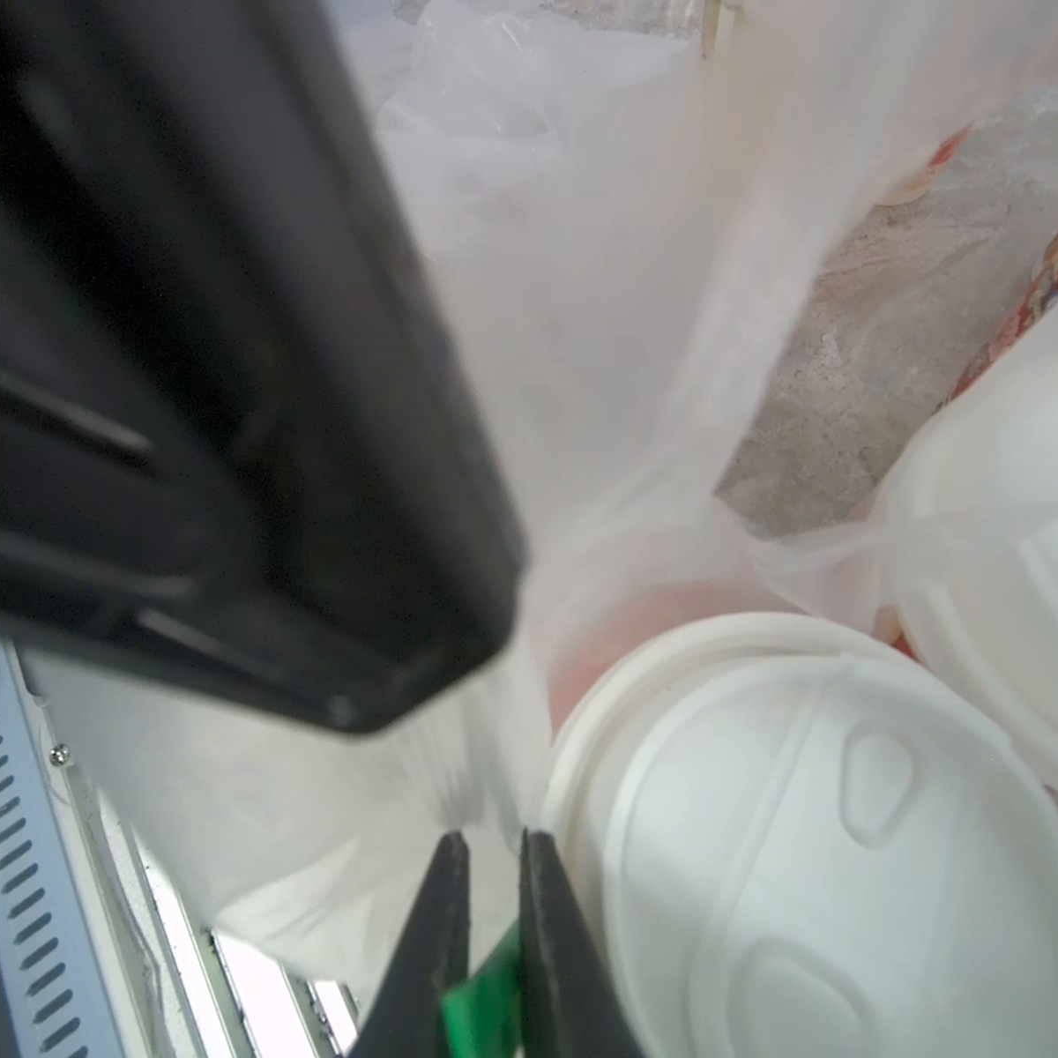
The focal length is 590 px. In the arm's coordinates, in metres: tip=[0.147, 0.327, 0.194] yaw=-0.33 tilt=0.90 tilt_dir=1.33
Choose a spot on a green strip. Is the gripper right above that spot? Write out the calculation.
Green strip: at (477, 999)
Spot straight below the gripper: (552, 837)
Offset right in the picture ≈ -0.001 m
Offset up in the picture ≈ -0.011 m
Picture right, in the arm's axes = (cos(yaw), sin(yaw)) = (cos(-0.33), sin(-0.33)) = (0.946, -0.324)
Picture up, in the arm's axes = (-sin(yaw), cos(yaw)) = (0.324, 0.946)
Move = offset right × picture right + offset up × picture up = -0.001 × (0.946, -0.324) + (-0.011) × (0.324, 0.946) = (-0.005, -0.010) m
New position = tip + move = (0.147, 0.327) + (-0.005, -0.010) = (0.142, 0.317) m
Length of the move = √((-0.005)² + (-0.010)²) = 0.011 m
Lined up (within 0.02 m)? 0.011 < 0.02, so yes
